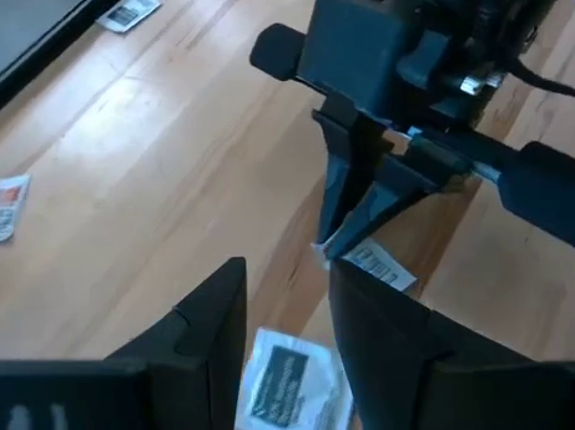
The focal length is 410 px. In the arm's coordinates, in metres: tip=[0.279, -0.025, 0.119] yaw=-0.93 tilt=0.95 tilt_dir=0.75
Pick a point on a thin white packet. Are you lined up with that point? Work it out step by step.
Thin white packet: at (132, 8)
Spot straight below the gripper: (314, 376)
Gap right in the picture ≈ -0.164 m
Gap up in the picture ≈ 0.378 m
Picture right, in the arm's axes = (cos(yaw), sin(yaw)) = (cos(-0.93), sin(-0.93)) = (0.598, -0.802)
Picture up, in the arm's axes = (-sin(yaw), cos(yaw)) = (0.802, 0.598)
Move = gap right · picture right + gap up · picture up = -0.164 · (0.598, -0.802) + 0.378 · (0.802, 0.598) = (0.205, 0.358) m
Target = tip + move = (0.279, -0.025) + (0.205, 0.358) = (0.484, 0.333) m
Length of the move = √(0.205² + 0.358²) = 0.413 m
Lined up (within 0.02 m)? 0.413 ≥ 0.02, so no
